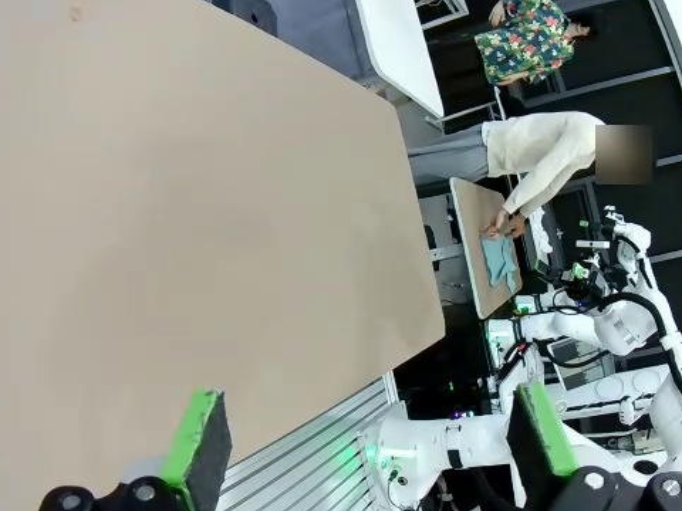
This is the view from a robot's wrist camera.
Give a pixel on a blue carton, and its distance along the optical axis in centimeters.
I can't see the blue carton here.
Length of the straight line joining the tan tabletop at (134, 222) and the spot at (107, 61), in centimeters? Tell me briefly.
About 17.6 centimetres, straight-line.
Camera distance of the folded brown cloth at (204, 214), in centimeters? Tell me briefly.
This photo doesn't show any folded brown cloth.
